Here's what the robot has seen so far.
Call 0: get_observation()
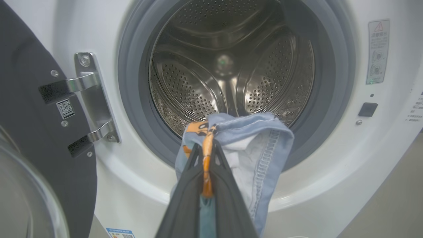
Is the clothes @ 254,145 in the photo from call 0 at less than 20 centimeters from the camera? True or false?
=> true
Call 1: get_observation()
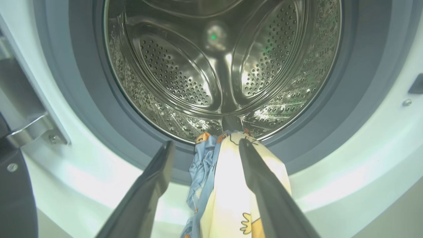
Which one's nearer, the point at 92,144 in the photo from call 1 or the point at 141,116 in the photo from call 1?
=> the point at 92,144 in the photo from call 1
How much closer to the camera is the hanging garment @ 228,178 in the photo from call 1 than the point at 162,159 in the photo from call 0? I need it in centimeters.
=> 10.4 centimeters
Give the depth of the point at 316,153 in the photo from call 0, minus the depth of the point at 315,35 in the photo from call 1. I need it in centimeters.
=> -10.6 centimeters
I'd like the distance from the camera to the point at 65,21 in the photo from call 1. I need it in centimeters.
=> about 11.6 centimeters
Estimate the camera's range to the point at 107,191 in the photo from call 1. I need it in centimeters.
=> about 22.9 centimeters
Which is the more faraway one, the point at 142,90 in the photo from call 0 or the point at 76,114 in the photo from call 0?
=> the point at 142,90 in the photo from call 0
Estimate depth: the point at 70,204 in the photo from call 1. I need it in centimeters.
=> about 22.9 centimeters
